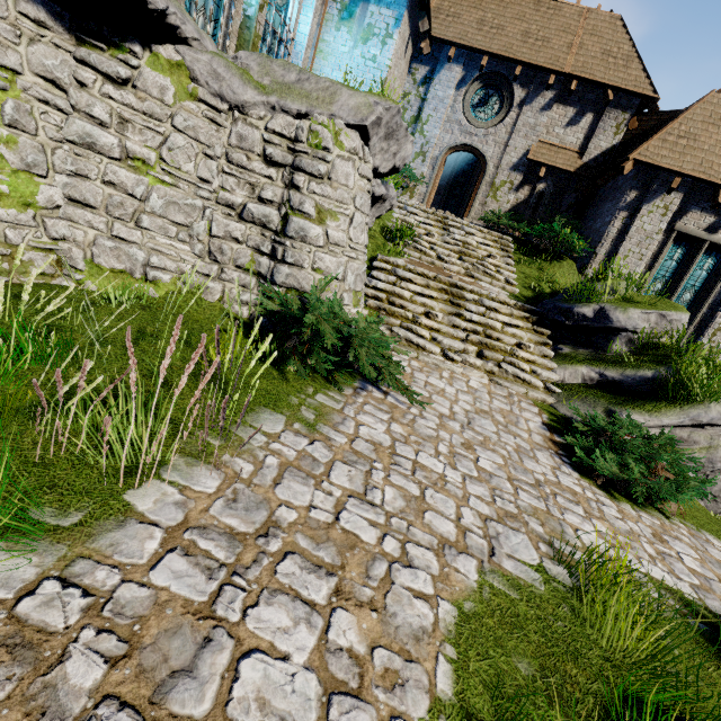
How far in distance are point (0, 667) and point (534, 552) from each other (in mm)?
3798

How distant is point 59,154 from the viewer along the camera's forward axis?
4.92 metres

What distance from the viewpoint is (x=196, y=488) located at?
2.62 meters

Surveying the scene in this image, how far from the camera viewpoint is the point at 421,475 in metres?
3.94

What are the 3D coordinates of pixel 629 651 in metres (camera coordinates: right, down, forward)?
(2.10, 2.28, 2.82)

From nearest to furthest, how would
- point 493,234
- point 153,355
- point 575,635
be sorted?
point 575,635
point 153,355
point 493,234

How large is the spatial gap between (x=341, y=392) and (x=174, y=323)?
263 cm

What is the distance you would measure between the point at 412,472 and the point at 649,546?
10.9 feet

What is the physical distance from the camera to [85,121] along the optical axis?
499 centimetres

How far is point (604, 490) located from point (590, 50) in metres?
17.0

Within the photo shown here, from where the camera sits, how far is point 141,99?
5.14m

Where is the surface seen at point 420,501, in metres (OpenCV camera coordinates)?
(0.59, 1.38, 3.52)

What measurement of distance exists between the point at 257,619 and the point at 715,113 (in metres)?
18.5

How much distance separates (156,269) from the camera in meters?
5.72

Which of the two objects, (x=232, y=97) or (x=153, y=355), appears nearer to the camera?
(x=153, y=355)

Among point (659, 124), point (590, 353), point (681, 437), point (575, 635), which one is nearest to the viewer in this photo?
point (575, 635)

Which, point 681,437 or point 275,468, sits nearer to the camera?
point 275,468

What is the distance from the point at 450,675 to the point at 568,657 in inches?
42.0

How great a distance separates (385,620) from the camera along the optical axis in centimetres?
226

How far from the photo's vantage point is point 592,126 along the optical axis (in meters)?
14.2

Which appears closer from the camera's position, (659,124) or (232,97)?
(232,97)

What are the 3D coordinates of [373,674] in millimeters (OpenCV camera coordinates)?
(70, 1690, 1941)

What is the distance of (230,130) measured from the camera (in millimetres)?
5656
